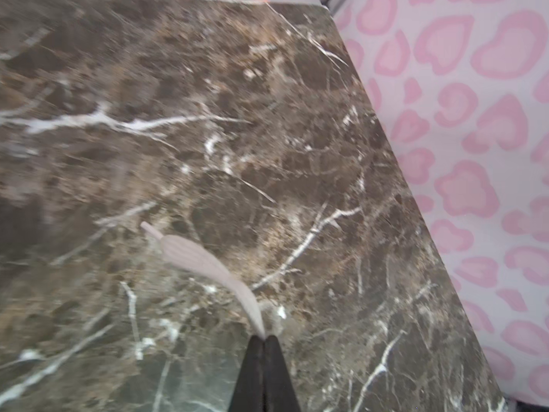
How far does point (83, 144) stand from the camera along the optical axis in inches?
7.94

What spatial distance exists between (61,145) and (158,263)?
116 millimetres

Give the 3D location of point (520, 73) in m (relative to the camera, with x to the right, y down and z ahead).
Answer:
(0.311, -0.157, 0.345)

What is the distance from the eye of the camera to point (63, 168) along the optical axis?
19.1cm

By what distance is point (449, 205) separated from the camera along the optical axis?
17.85 inches

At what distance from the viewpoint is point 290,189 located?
0.301 m

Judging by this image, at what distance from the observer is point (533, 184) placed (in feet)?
1.223

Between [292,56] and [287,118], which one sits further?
[292,56]

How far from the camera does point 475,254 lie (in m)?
0.450

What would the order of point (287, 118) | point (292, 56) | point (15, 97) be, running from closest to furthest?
1. point (15, 97)
2. point (287, 118)
3. point (292, 56)

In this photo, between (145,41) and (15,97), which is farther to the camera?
(145,41)

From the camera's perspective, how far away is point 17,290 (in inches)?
6.40

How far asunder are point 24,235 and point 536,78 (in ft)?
1.806

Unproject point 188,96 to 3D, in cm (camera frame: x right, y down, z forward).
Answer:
(-9.0, -10.5, 26.0)

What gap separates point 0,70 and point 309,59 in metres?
0.336

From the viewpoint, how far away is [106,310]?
0.186 m

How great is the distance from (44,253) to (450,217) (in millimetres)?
541

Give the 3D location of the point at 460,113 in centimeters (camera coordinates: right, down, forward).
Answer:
(27.8, -13.0, 40.2)

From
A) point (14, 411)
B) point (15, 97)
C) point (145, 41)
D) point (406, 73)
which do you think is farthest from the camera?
point (406, 73)

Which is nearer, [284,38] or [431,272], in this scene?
[284,38]

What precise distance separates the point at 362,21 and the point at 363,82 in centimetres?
9.3

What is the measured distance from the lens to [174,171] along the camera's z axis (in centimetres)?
23.5

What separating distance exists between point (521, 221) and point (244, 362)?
1.580ft
